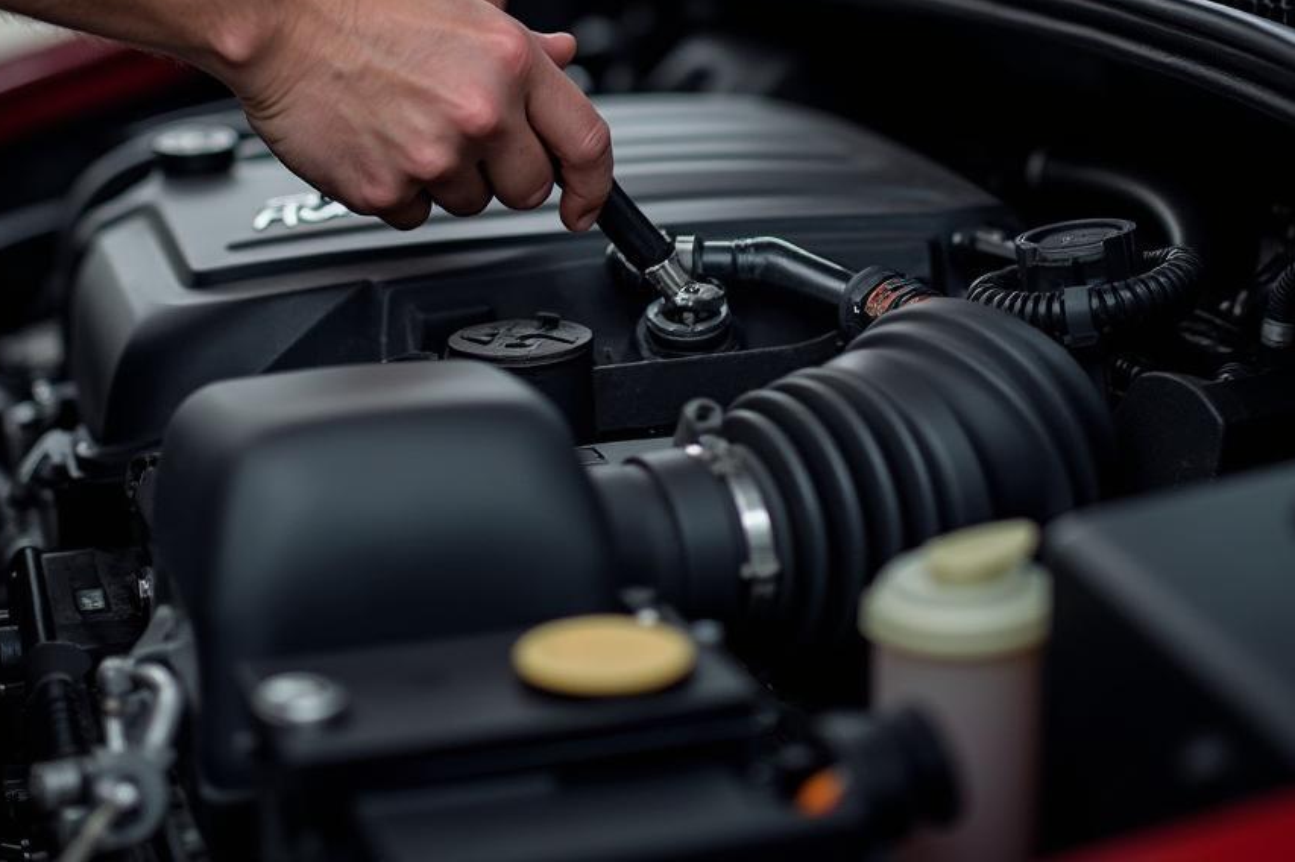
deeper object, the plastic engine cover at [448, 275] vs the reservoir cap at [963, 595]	The plastic engine cover.
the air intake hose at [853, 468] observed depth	1.44 m.
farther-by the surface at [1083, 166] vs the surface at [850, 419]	0.34 m.
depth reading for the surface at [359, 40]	1.56 m.
